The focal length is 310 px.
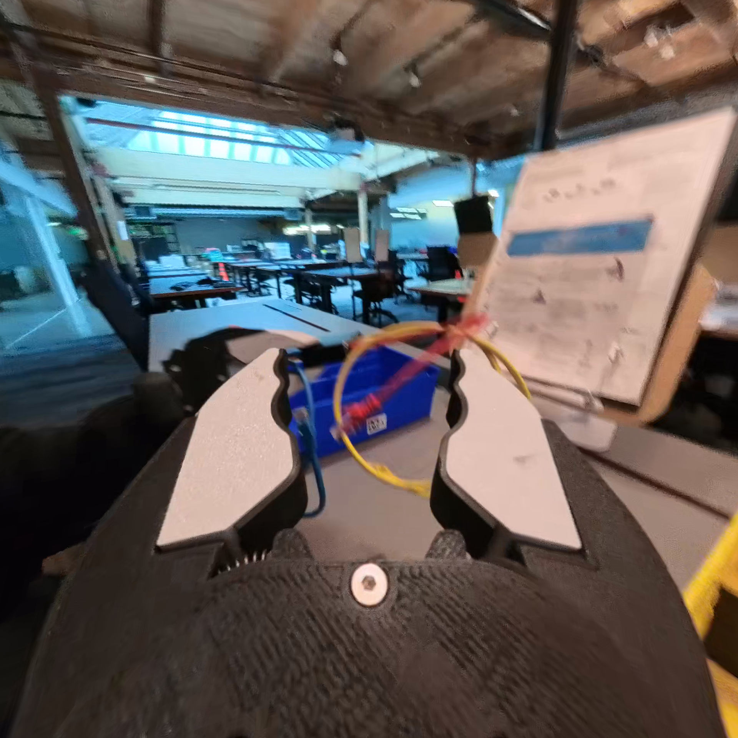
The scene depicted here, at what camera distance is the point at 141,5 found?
319.2 centimetres

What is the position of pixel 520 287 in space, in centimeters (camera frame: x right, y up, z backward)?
(27.8, 15.0, -56.8)

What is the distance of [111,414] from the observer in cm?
32.4

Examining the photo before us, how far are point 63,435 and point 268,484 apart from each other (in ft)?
1.31

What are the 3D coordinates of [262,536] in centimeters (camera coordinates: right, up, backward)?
(-2.3, -3.6, -6.7)

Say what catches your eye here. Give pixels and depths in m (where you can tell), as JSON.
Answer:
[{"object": "grey table", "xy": [379, 511], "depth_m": 0.408}, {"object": "printed sheet", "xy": [599, 280], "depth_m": 0.484}, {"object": "blurred dangling yellow cord", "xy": [343, 383]}, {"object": "blue bin", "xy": [383, 395], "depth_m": 0.256}]

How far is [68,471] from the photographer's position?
32.1 centimetres

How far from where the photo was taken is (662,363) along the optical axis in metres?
0.41

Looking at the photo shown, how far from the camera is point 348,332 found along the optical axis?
1.17m

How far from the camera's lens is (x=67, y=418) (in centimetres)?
233.2

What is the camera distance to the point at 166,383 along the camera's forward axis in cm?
22.8

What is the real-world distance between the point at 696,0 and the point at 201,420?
408.8cm

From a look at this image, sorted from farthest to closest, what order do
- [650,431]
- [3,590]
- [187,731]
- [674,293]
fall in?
[650,431] > [674,293] > [3,590] > [187,731]

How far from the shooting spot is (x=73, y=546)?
40.5cm

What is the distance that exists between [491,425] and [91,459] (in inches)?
16.13

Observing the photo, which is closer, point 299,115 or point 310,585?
point 310,585

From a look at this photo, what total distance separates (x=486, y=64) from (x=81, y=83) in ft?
16.68

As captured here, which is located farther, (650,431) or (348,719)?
(650,431)
